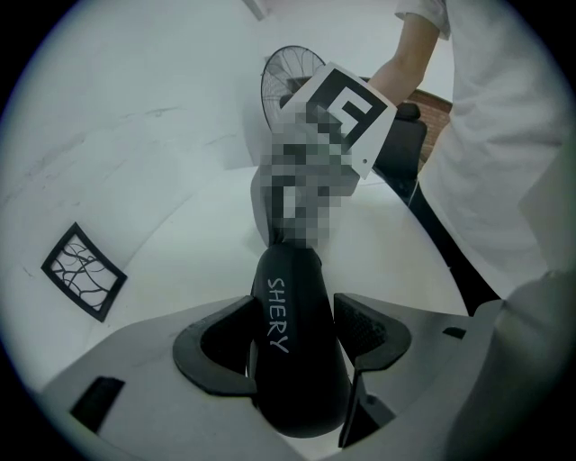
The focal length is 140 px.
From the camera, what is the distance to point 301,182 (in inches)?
5.34

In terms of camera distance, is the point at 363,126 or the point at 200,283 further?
the point at 200,283

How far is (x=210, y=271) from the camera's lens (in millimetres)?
179

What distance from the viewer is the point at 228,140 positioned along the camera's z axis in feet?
1.746

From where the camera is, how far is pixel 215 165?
0.479m

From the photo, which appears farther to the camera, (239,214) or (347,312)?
(239,214)

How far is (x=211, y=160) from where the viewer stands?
0.456 meters

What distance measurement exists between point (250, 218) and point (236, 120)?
652 millimetres

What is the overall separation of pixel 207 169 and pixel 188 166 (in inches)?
3.42

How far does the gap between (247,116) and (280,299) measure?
950 millimetres

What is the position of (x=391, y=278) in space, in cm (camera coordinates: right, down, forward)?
(12.6, 6.3, 14.2)

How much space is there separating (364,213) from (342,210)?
4.3 cm

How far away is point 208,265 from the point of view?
0.187 metres

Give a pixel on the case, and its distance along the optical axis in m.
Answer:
(296, 352), 0.075 m

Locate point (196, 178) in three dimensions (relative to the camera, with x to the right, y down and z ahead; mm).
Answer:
(-322, -171, 396)

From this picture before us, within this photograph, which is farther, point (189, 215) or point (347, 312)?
point (189, 215)

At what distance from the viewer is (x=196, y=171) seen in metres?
0.391

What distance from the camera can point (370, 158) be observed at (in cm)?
9.3
